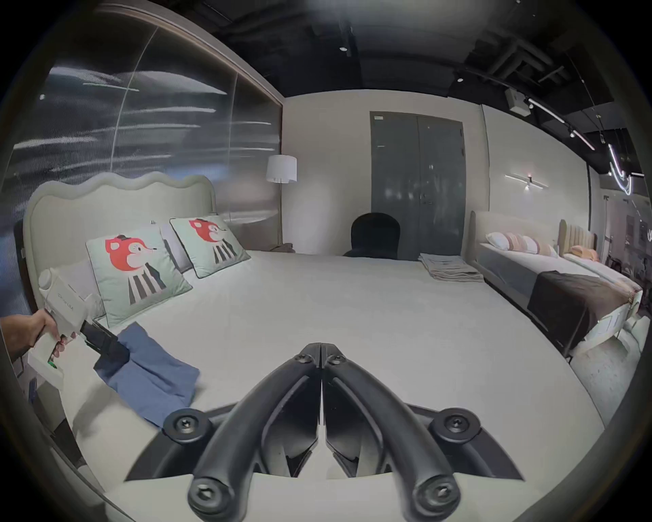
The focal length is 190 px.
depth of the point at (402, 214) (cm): 253.1
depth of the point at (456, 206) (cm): 231.0
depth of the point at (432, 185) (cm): 232.0
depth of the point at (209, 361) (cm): 35.4
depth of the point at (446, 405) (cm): 24.4
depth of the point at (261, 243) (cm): 238.6
